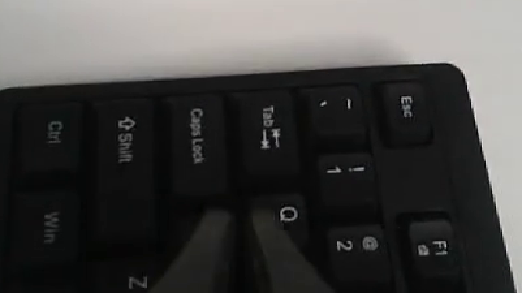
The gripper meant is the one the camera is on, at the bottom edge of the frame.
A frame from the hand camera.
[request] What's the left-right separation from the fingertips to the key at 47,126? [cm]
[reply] 5.0 cm left, roughly.
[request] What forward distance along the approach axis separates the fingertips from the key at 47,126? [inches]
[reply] Roughly 2.3 in.
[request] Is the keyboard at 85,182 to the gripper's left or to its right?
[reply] That's left.
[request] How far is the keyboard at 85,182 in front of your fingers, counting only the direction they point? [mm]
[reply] Looks like 49 mm.
